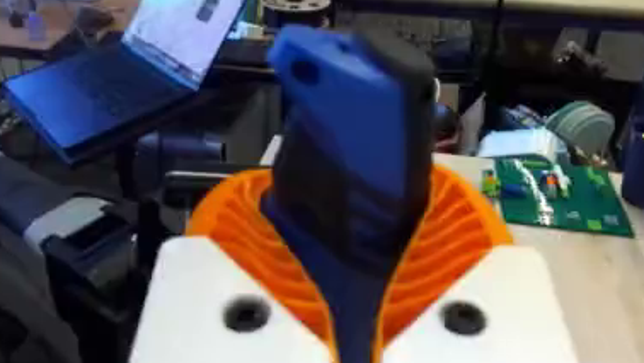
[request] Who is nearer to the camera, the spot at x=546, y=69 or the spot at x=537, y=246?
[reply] The spot at x=537, y=246
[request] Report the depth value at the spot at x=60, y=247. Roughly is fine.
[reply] 16 in
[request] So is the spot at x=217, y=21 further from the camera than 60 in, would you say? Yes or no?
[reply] No
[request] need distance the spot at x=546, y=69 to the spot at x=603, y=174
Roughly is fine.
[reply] 57 in
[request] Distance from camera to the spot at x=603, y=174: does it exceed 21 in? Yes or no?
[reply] Yes
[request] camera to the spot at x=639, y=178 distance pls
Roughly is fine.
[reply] 32 in
